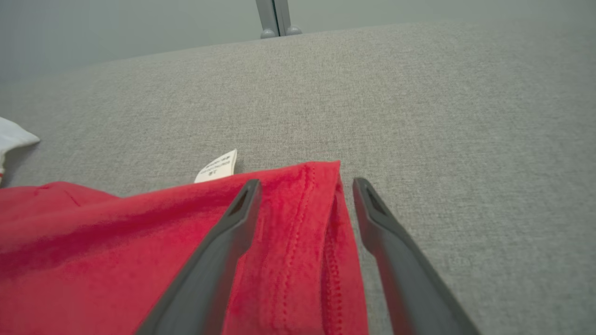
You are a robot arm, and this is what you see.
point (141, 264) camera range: 112mm
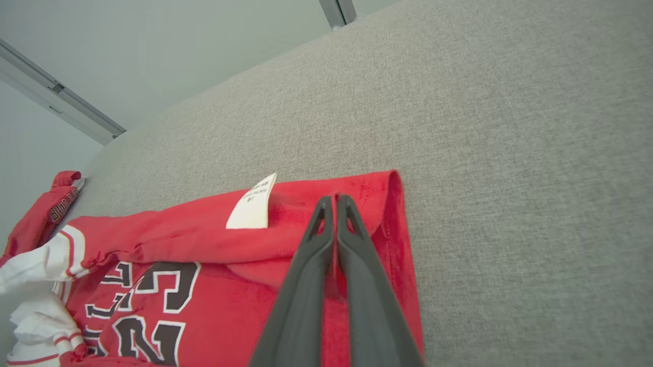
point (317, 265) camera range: 72mm
